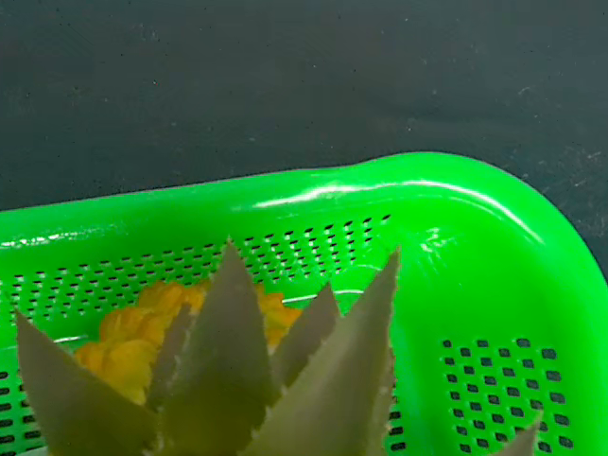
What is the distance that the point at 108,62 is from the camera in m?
0.30

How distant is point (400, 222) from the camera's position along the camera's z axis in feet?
0.77

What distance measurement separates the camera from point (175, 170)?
29.8 cm

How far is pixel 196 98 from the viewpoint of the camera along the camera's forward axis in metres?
0.30

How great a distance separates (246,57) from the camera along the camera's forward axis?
0.31 m

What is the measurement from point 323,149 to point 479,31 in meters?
0.10

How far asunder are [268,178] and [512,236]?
0.09 meters

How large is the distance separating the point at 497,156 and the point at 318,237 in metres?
0.14

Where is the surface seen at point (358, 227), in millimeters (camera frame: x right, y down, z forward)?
(18, 0, 232)

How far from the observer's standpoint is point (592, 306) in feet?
0.73

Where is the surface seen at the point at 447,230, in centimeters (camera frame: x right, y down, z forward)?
(5.0, 0.1, 23.7)

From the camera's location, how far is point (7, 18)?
0.29 meters

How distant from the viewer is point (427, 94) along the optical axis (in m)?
0.33

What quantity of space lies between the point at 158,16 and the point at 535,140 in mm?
196

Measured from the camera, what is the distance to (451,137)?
1.073ft

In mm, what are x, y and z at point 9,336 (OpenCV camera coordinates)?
(-123, 42, 252)
